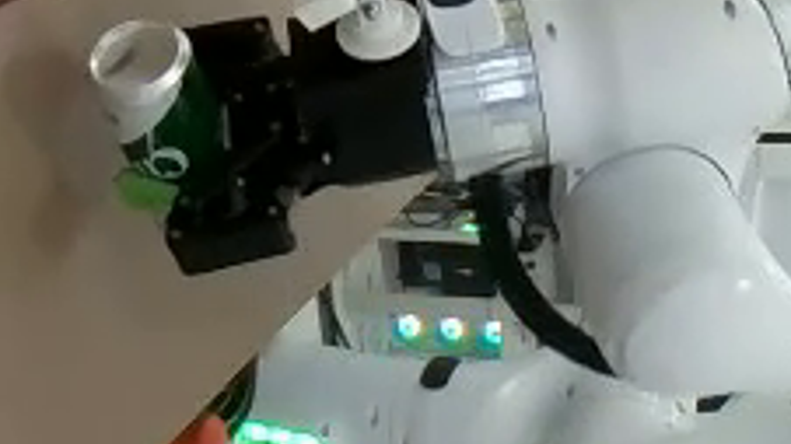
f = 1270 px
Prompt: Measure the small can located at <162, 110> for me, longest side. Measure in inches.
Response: Probably 3.4in.

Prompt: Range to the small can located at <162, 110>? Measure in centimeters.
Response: Approximately 57.6cm.

